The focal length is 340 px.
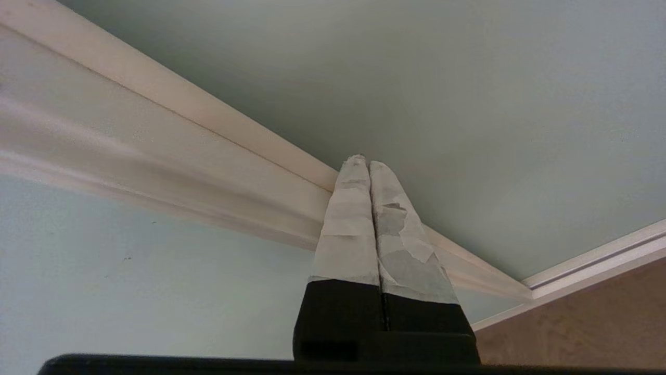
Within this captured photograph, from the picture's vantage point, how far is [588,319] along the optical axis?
2.396 ft

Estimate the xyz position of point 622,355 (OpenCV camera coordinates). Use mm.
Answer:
(602, 343, 682)

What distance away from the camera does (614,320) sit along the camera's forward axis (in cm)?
70.8

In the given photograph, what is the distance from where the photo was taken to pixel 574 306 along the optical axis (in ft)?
2.459

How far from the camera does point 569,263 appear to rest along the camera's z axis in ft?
2.214

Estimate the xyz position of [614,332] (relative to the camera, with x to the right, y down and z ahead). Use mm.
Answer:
(602, 303, 700)

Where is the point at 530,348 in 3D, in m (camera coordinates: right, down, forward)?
(0.460, 0.368, 0.765)

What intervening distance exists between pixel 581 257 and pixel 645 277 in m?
0.193

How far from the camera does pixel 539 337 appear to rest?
0.763 meters

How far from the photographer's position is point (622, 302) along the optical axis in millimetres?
710

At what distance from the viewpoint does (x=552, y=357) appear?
0.734 meters

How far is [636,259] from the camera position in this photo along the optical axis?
64.1cm

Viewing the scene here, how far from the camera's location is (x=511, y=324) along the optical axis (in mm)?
798
